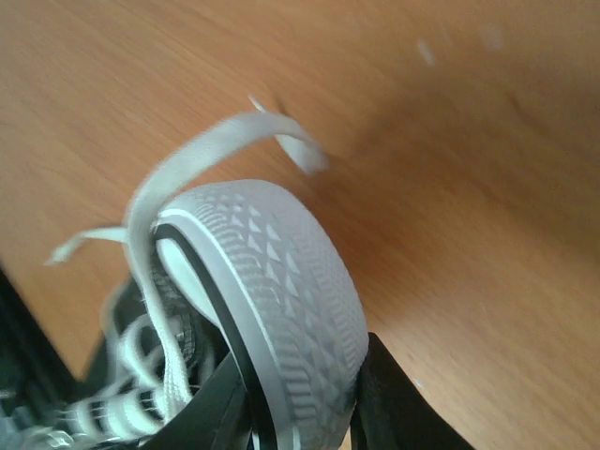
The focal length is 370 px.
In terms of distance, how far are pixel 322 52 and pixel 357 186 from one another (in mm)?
68

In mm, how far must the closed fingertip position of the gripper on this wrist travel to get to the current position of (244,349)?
34

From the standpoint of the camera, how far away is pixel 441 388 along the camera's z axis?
160mm

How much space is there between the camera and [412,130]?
160 mm

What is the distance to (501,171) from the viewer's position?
0.144 meters

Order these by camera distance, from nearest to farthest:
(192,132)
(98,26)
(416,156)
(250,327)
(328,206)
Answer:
(250,327) → (416,156) → (328,206) → (192,132) → (98,26)

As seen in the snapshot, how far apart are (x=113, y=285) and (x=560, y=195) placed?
0.930ft

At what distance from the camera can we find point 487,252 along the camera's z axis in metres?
0.148

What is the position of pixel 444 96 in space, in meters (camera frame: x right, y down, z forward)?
(0.060, -0.054, 0.153)

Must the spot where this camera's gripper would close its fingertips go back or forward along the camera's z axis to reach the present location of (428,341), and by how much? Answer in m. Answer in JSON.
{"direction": "forward", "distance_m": 0.066}

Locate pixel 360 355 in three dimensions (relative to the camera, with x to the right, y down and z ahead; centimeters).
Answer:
(1.2, 2.7, 7.5)

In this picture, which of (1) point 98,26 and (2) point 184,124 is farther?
(1) point 98,26

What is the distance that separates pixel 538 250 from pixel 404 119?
76mm

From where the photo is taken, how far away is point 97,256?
0.287 metres

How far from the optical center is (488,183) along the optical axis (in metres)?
0.146

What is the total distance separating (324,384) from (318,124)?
0.141m

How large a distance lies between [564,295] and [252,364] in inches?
5.03

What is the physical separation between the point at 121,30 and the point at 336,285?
27.1 cm

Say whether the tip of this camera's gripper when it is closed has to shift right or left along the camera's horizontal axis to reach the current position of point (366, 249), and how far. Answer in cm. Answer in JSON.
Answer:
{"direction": "right", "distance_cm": 3.0}

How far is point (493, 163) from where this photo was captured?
14.5 cm

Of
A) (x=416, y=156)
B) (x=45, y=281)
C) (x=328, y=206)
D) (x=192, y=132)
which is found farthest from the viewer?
(x=45, y=281)

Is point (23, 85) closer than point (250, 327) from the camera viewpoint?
No

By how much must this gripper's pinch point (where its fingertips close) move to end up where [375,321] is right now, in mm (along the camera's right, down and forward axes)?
(34, 12, 78)

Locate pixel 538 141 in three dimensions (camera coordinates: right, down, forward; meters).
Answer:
(0.090, -0.031, 0.137)

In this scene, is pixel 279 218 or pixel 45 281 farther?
pixel 45 281

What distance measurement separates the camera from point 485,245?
0.148 metres

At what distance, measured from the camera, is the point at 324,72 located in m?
0.180
